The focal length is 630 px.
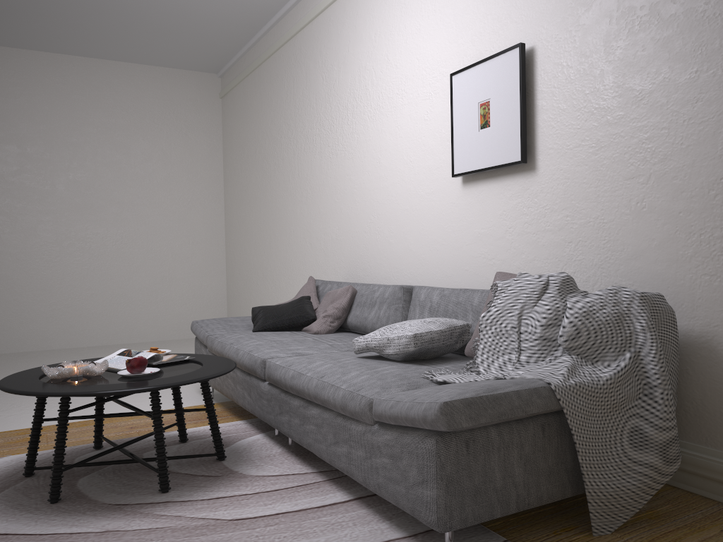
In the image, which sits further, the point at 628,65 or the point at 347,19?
the point at 347,19

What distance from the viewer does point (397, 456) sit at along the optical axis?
6.44ft

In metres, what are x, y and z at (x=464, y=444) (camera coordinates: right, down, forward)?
(0.23, 0.50, 1.82)

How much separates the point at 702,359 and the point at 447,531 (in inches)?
46.6

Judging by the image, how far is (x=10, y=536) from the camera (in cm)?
206

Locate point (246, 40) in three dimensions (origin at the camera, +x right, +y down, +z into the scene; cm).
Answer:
(-146, -241, 652)

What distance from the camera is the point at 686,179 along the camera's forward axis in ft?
7.66

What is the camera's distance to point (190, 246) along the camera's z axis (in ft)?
24.7

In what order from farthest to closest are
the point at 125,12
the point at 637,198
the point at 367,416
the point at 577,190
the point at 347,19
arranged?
the point at 125,12
the point at 347,19
the point at 577,190
the point at 637,198
the point at 367,416

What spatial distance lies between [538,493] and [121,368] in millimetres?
1818

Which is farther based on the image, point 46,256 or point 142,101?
point 142,101

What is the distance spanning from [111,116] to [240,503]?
601cm

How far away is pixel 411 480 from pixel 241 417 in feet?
6.43

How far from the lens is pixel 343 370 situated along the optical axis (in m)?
2.54

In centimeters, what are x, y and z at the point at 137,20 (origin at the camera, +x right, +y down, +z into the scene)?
(-236, -238, 593)

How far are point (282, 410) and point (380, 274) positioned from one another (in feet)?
5.59

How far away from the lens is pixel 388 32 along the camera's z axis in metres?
4.18

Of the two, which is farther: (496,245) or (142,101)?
(142,101)

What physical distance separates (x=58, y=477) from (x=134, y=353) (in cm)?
69

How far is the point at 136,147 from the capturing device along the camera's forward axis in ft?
23.6

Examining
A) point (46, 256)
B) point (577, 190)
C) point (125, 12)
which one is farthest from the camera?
point (46, 256)

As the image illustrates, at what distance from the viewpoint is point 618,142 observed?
260cm

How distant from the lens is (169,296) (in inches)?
291
